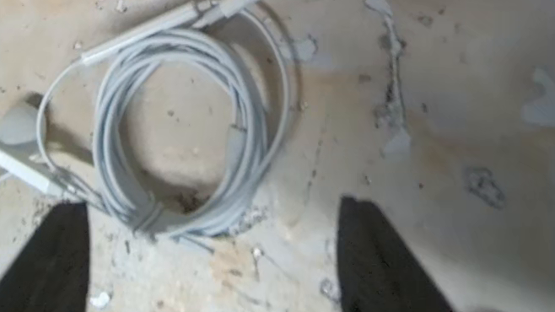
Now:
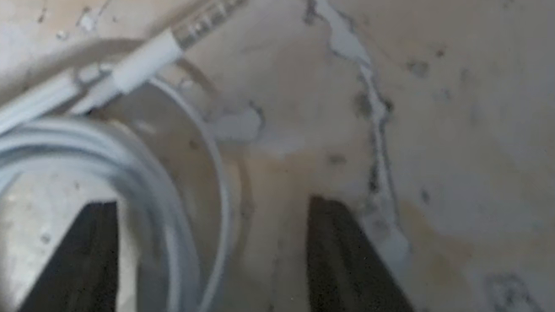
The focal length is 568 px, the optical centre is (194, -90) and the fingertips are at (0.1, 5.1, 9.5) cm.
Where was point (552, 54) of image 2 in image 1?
[522, 17]
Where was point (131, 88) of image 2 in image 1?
[230, 15]
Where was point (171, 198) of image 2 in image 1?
[252, 90]
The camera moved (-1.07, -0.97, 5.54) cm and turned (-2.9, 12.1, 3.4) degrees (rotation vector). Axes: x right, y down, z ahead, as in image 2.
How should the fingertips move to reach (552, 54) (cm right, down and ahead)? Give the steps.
Same point in image 1: (522, 17)
Lens distortion: small
With the camera's turn undone = (522, 17) rotated by (2.9, -12.1, -3.4) degrees = (380, -35)
Parallax in x = 380 - 552 = -172 px
Pixels from centre = 380 - 194 = 186 px
Depth = (focal length * move right - pixels from centre * move ahead) / parallax = (568 * (-1.07) - 186 * 5.54) / (-172) = (-607.76 - 1030.44) / (-172) = -1638.2 / (-172) = 9.5 cm
Right of the camera = (x - centre x) * depth / focal length = (552 - 194) * 9.5 / 568 = 6.0 cm
Down from the camera = (y - centre y) * depth / focal length = (54 - (-90)) * 9.5 / 568 = 2.4 cm
Offset = (right, down, depth) - fingertips = (6.0, 2.4, 9.5) - (0.1, 5.1, 9.5) = (5.9, -2.7, 0.0) cm
Between the fingers? no
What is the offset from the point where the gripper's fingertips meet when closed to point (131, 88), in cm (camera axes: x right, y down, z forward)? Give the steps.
Same point in image 1: (230, 15)
Lens distortion: small
With the camera's turn undone = (230, 15) rotated by (2.9, -12.1, -3.4) degrees = (115, -13)
Parallax in y = -13 - 88 = -101 px
Pixels from centre = -13 - (-90) = 77 px
Depth = (focal length * move down - pixels from centre * move ahead) / parallax = (568 * (-0.97) - 77 * 5.54) / (-101) = (-550.96 - 426.58) / (-101) = -977.54 / (-101) = 9.7 cm
Right of the camera ~ -1.1 cm
Down from the camera ~ 2.8 cm
Offset = (right, down, depth) - fingertips = (-1.1, 2.8, 9.7) - (0.1, 5.1, 9.5) = (-1.2, -2.3, 0.2) cm
Between the fingers? no
